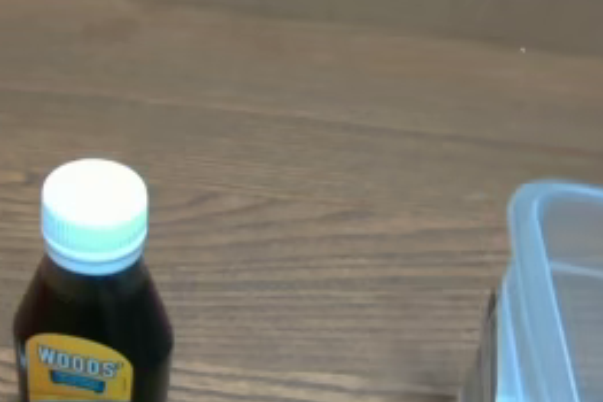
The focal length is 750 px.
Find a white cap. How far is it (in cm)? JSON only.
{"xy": [92, 187], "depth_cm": 20.8}
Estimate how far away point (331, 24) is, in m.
0.590
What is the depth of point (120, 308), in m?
0.220
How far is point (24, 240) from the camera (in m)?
0.355
